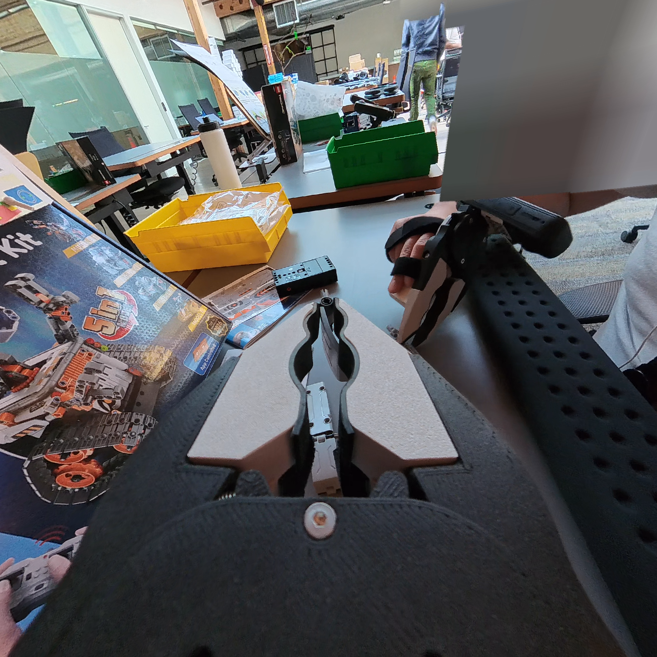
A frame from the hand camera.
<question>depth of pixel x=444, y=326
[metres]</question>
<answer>roughly 0.360 m</answer>
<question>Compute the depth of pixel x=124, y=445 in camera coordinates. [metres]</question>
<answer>roughly 0.233 m</answer>
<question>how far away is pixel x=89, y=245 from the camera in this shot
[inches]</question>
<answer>roughly 11.5 in</answer>
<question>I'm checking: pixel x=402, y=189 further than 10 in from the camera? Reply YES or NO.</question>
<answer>YES</answer>
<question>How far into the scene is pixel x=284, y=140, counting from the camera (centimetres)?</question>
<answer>roughly 113.3 cm</answer>
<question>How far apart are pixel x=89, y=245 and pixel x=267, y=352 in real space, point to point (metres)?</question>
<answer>roughly 0.318 m</answer>
